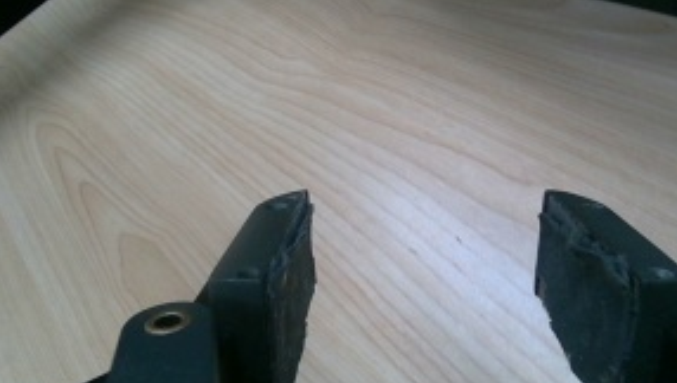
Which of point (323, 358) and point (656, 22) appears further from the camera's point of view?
point (656, 22)

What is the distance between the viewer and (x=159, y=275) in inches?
9.37

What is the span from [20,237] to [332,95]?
0.619ft

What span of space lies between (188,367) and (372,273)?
0.137 meters

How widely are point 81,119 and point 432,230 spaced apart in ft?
0.836

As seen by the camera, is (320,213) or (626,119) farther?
(320,213)

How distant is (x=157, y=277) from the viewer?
23.8cm

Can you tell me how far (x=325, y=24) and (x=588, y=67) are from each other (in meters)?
0.151

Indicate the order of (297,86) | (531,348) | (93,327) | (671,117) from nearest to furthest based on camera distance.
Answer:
(531,348) < (671,117) < (93,327) < (297,86)

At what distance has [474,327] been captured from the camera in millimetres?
167

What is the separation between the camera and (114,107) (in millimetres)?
336

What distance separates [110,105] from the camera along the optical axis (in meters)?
0.340

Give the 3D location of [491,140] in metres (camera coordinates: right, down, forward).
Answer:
(0.063, -0.021, 0.207)

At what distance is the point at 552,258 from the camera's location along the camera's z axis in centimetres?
9.2

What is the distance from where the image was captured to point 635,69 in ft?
0.653

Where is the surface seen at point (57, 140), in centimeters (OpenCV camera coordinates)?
(-17.5, -3.2, 33.9)

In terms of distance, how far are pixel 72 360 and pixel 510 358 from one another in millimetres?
184

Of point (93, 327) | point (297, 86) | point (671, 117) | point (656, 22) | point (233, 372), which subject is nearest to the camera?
point (233, 372)

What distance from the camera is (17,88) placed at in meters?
0.403

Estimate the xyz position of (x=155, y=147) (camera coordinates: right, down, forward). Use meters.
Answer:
(-0.100, -0.024, 0.294)

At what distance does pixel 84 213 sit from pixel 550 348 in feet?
0.794

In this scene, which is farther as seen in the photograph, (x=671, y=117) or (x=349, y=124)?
(x=349, y=124)

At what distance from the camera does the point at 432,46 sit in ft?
0.834
